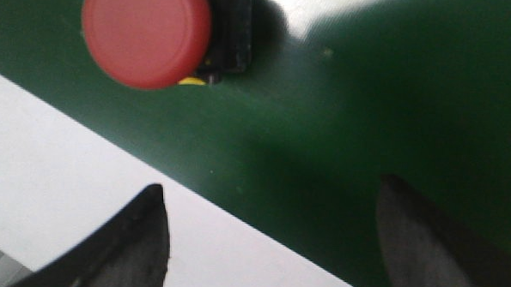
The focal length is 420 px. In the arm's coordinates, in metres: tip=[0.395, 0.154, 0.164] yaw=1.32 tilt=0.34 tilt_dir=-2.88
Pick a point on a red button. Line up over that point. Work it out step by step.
Red button: pixel (145, 12)
Spot straight below the gripper: (305, 155)
Error right in the image ≈ -0.024 m
Error up in the image ≈ 0.053 m
Image right, in the arm's axes = (cos(yaw), sin(yaw)) = (cos(1.32), sin(1.32)) = (0.248, 0.969)
Image up, in the arm's axes = (-sin(yaw), cos(yaw)) = (-0.969, 0.248)
Move = error right × image right + error up × image up = -0.024 × (0.248, 0.969) + 0.053 × (-0.969, 0.248) = (-0.057, -0.010) m
Target = tip + move = (0.395, 0.154) + (-0.057, -0.010) = (0.338, 0.144) m
Length of the move = √((-0.057)² + (-0.010)²) = 0.058 m
Lined up to begin with (within 0.02 m)? 0.058 ≥ 0.02, so no
